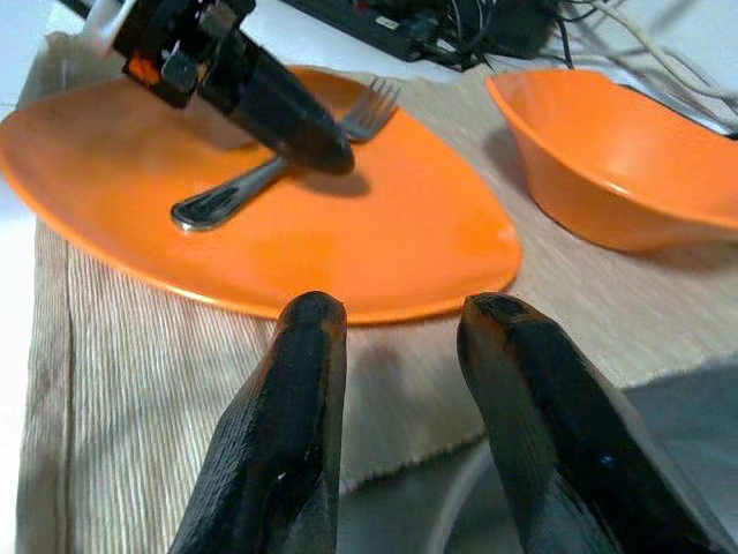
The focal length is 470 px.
(1) Given the point at column 111, row 49 and the point at column 141, row 491, return the one closer to the camera.
a: the point at column 141, row 491
b: the point at column 111, row 49
Solution: a
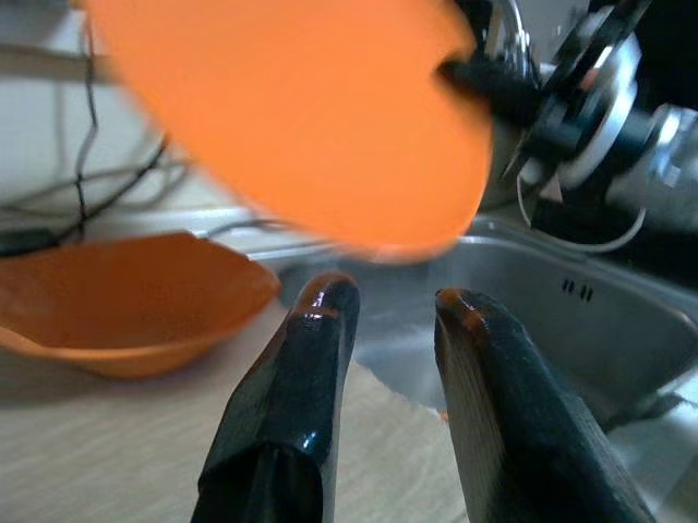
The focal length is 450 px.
(2) Given the point at column 423, row 122 and the point at column 502, row 366, return the one closer to the camera.
a: the point at column 423, row 122
b: the point at column 502, row 366
Solution: b
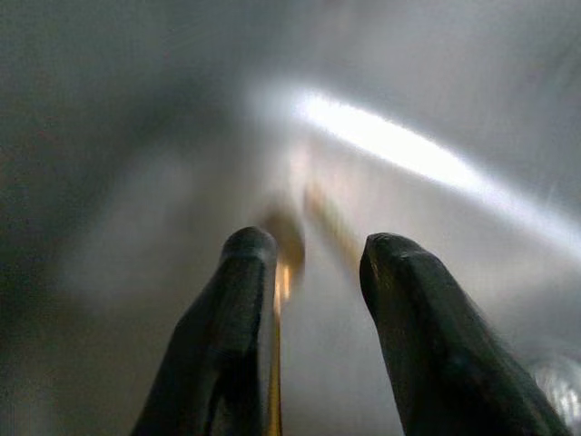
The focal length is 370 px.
(3) Given the point at column 380, row 333 and the point at column 252, row 307, return the one closer to the camera.
a: the point at column 252, row 307
b: the point at column 380, row 333
Solution: a
